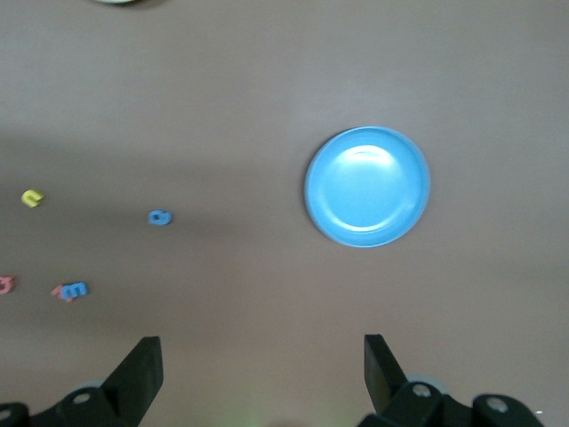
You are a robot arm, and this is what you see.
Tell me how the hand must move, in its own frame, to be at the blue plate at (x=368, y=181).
5.9 in right, 2.6 in up, 16.3 in forward

